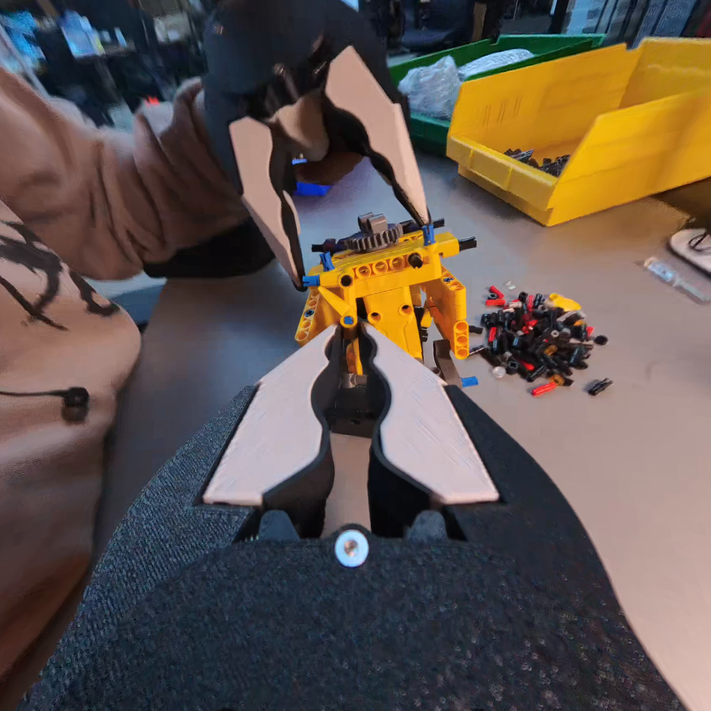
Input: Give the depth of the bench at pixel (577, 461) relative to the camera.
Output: 17.4 centimetres
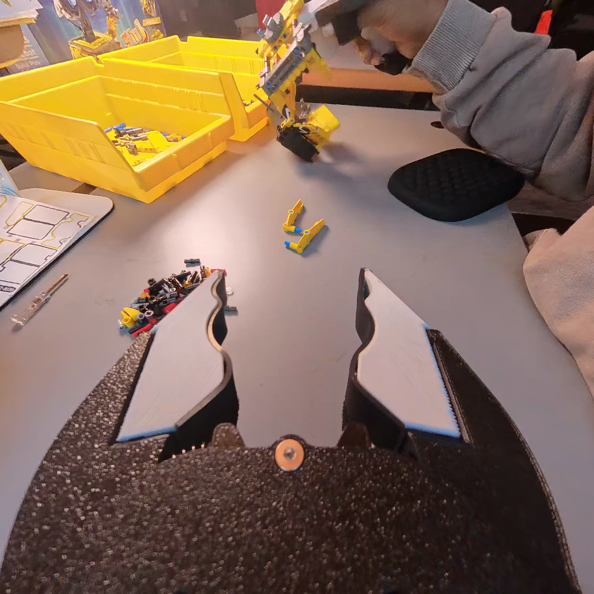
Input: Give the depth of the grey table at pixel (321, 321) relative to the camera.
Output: 23.2 centimetres
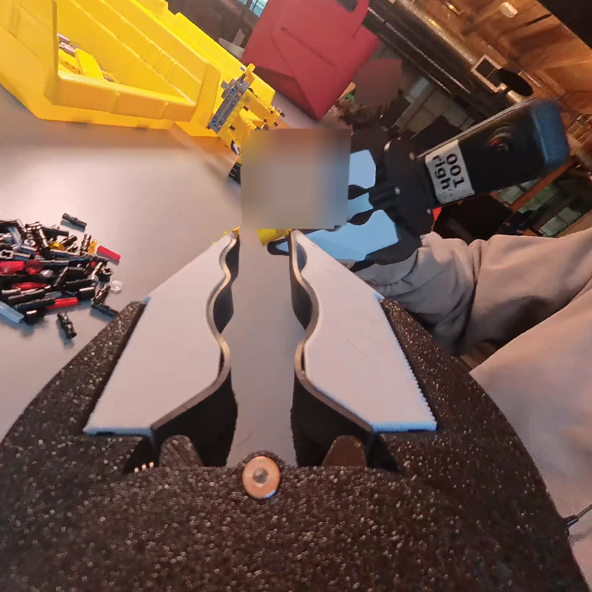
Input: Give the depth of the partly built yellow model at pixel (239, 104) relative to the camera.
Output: 38.3 centimetres
